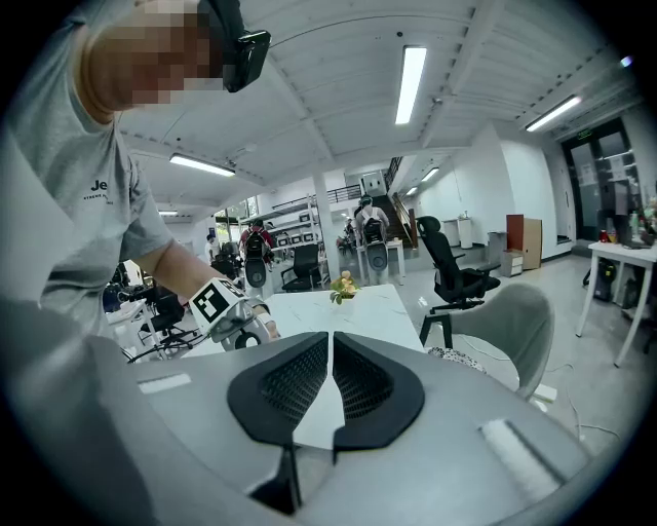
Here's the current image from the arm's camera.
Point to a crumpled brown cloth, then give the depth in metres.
No crumpled brown cloth in view, so I can't say.
Locate any tabletop and estimate the distance from the camera (metres).
(358, 307), 0.58 meters
